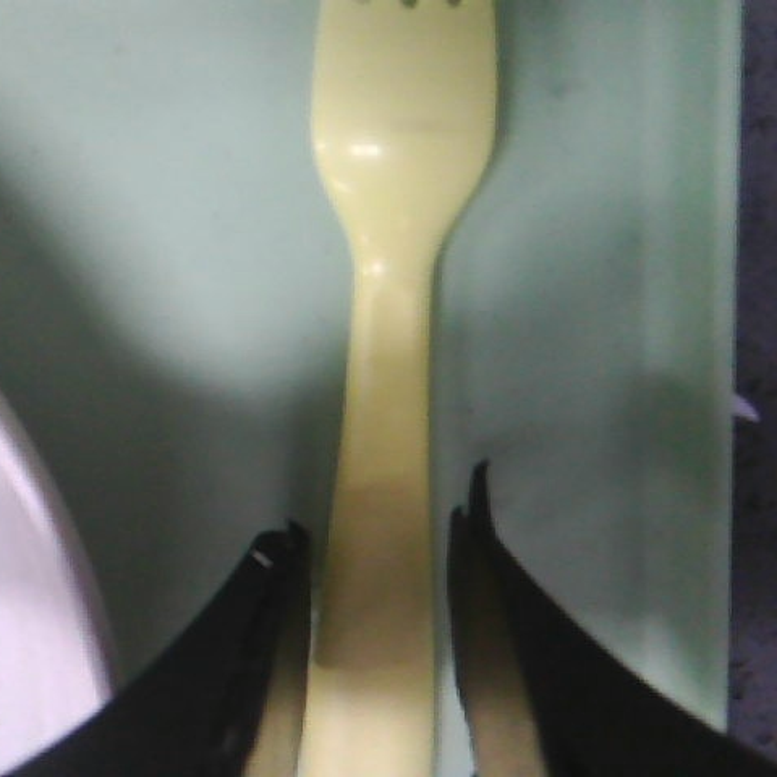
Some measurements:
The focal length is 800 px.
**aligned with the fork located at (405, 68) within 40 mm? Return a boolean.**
false

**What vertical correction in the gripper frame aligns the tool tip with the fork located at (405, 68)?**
You'd move 2.8 in up.

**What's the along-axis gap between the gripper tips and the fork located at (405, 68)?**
0.9 in more.

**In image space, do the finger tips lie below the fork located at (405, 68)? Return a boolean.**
True.

